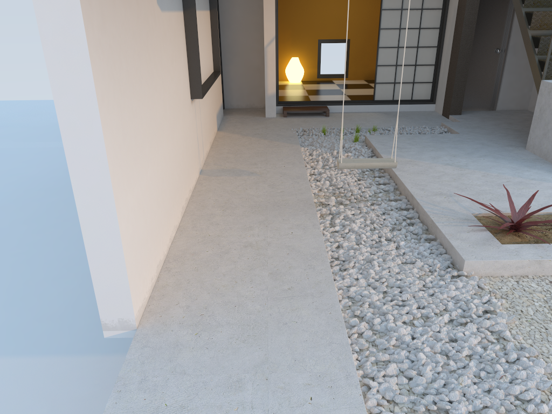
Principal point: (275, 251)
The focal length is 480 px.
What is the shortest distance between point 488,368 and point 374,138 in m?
4.11

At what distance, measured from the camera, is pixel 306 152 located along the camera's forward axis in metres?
5.58

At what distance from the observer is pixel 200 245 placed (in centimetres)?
334

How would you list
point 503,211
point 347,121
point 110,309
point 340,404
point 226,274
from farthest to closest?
1. point 347,121
2. point 503,211
3. point 226,274
4. point 110,309
5. point 340,404

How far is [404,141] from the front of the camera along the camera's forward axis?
5.66 meters

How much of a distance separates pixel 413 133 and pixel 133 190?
188 inches

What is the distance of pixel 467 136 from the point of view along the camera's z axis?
19.2 feet

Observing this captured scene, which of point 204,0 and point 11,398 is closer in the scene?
point 11,398

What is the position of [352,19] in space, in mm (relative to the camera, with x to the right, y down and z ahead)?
(1542, -4676, 9556)

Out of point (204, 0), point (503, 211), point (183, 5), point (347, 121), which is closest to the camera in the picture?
point (503, 211)

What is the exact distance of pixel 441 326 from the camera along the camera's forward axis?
250cm

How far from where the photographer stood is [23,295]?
4.08 meters

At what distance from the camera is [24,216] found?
5656 mm

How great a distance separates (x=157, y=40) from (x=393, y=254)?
6.84 feet

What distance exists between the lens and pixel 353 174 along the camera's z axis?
15.9ft

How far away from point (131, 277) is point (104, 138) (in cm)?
71

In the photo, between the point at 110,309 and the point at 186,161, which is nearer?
the point at 110,309

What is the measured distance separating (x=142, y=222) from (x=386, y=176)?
2.92 m

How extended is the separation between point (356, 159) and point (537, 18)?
313 centimetres

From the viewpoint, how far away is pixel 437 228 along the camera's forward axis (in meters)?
3.45

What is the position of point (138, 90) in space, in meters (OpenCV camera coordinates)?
(-0.74, -0.87, 2.57)

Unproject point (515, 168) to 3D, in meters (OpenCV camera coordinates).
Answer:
(2.34, -0.81, 4.65)

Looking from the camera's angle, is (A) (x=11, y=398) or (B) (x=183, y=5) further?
(B) (x=183, y=5)
